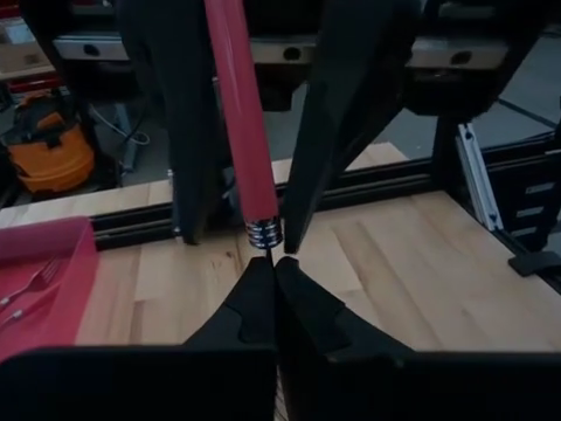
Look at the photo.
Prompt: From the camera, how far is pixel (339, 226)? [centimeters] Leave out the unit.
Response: 55.6

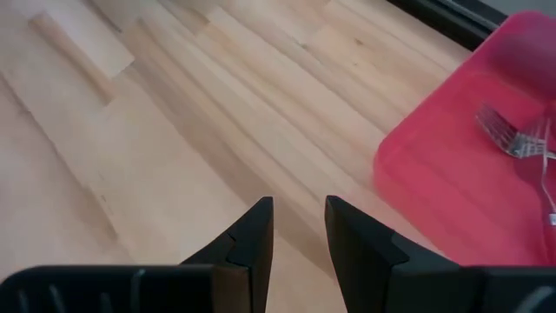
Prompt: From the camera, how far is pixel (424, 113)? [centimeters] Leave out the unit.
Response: 27.4

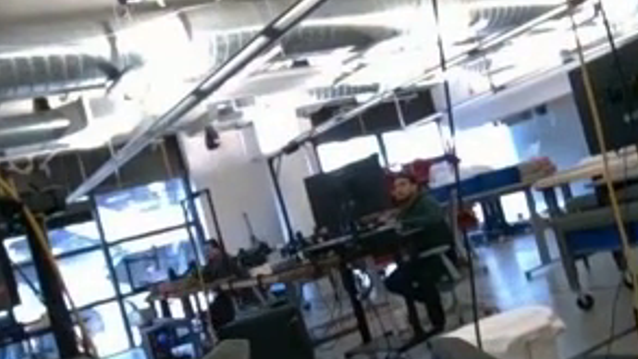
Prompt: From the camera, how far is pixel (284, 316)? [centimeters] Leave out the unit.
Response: 477.9

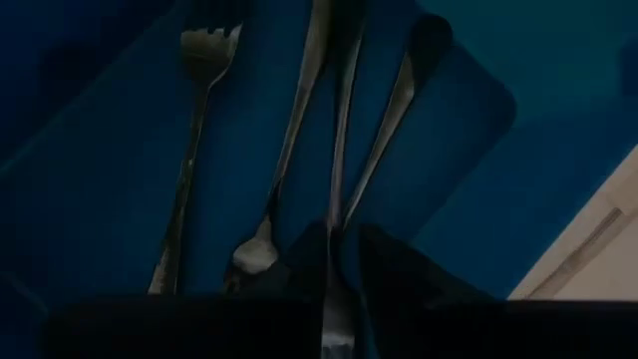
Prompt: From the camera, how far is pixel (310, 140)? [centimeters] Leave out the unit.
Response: 15.8

